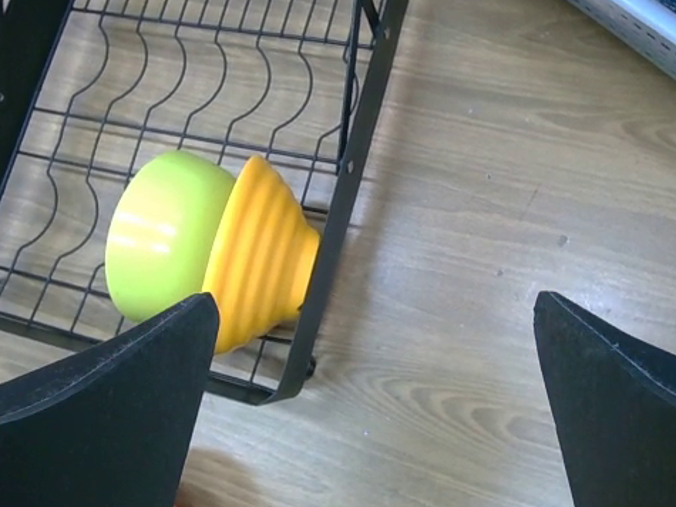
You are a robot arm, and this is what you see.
Does the rack at x=222, y=26 come before or after the image centre in a left-to-right scan?
A. after B. before
B. before
If arms enter from the left and right edges of the photo and the nearer arm always does the grasp, should the left arm take the rack at x=222, y=26?
A. yes B. no
A. yes
